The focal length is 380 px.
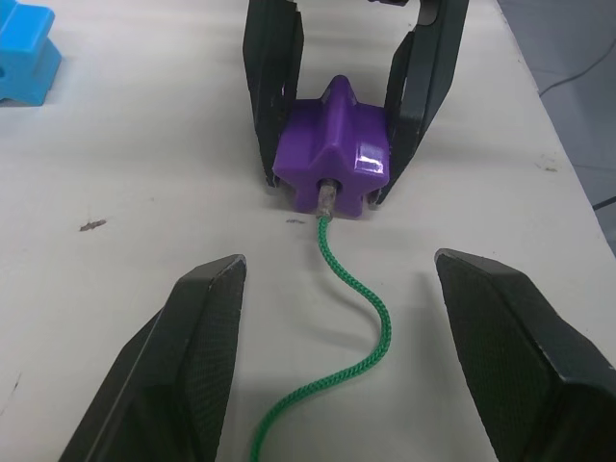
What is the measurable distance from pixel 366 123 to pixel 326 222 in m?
0.032

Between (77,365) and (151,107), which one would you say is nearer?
(77,365)

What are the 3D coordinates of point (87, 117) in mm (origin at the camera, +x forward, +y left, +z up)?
(140, 83, 41)

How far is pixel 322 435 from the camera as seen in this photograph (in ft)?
0.283

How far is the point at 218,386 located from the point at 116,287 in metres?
0.052

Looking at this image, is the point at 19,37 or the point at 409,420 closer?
the point at 409,420

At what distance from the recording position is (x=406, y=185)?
130 mm

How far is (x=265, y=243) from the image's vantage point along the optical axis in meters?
0.114

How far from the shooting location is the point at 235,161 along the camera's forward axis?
0.429ft

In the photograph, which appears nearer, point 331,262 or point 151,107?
point 331,262

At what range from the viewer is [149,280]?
0.106 meters

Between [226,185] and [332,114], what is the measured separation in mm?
43

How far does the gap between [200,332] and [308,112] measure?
0.256 feet

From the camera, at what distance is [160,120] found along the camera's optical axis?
13.9 cm

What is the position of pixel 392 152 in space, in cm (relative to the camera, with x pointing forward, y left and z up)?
(11.0, -2.4, 2.2)

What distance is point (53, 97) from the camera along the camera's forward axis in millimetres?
145

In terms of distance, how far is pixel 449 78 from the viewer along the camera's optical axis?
0.105 m
